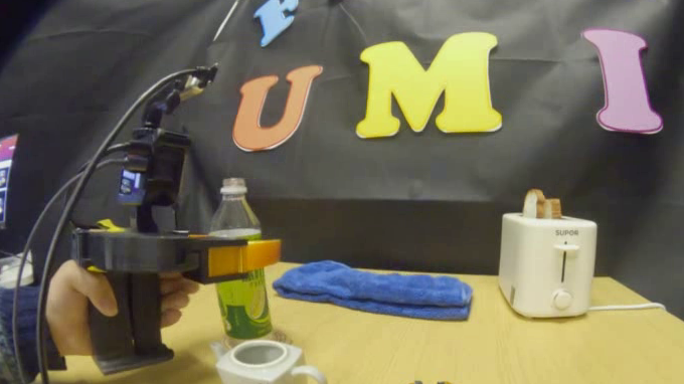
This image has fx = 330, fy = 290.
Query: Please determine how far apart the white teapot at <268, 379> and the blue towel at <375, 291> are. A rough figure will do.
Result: 32 cm
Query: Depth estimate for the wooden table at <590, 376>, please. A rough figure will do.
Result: 19 cm
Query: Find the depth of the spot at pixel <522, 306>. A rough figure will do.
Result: 39 cm
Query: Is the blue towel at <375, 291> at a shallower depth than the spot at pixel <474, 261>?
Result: yes
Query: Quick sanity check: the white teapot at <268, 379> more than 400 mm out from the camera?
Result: no
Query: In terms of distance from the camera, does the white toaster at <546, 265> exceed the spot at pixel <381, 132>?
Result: no
